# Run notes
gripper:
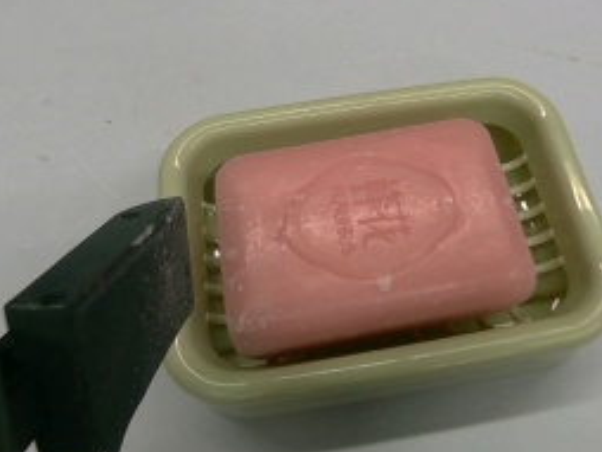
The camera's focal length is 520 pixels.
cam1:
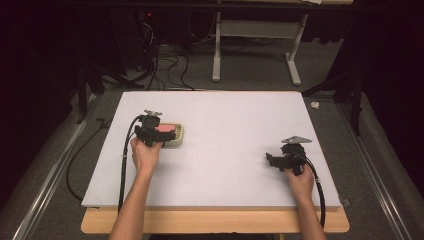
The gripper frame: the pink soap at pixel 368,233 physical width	50mm.
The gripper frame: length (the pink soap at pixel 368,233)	75mm.
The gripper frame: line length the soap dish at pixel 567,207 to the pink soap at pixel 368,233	60mm.
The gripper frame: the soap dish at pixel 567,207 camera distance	145mm.
